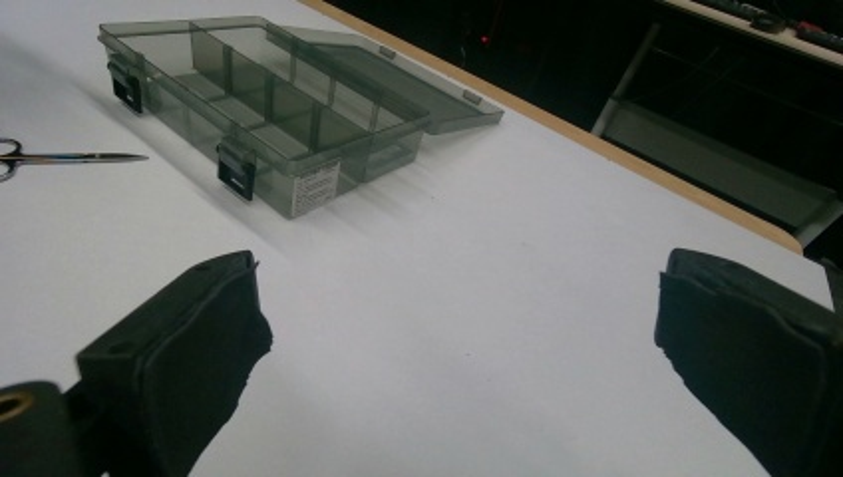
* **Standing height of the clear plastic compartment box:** 4.1 centimetres.
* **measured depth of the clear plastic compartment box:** 30.8 centimetres.
